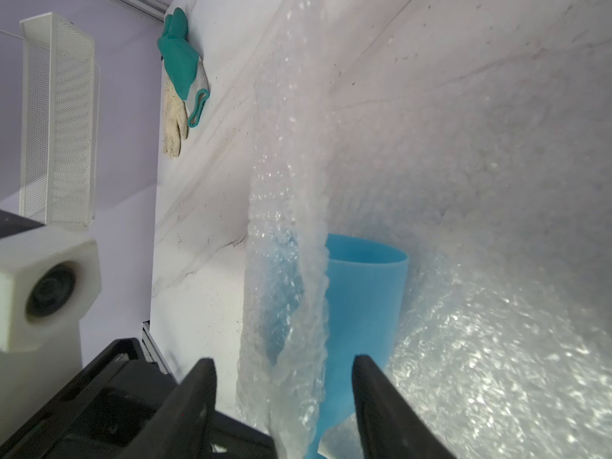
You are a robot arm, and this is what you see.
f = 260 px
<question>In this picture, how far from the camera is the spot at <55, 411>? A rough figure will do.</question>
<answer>0.09 m</answer>
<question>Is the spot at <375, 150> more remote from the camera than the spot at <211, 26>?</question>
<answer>no</answer>
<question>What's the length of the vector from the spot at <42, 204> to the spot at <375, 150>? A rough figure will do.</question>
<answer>0.62 m</answer>
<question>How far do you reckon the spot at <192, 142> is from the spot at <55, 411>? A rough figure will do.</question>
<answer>0.40 m</answer>
